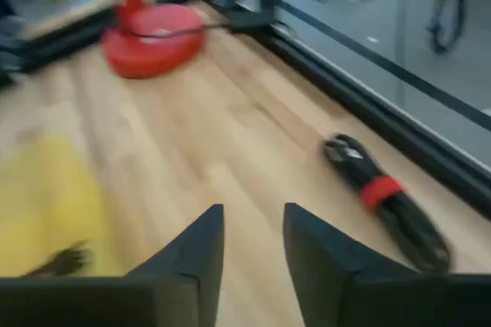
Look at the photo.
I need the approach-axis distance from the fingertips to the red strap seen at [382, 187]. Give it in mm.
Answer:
approximately 100 mm
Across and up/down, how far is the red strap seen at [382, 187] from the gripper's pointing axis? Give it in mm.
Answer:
102 mm to the right and 35 mm down
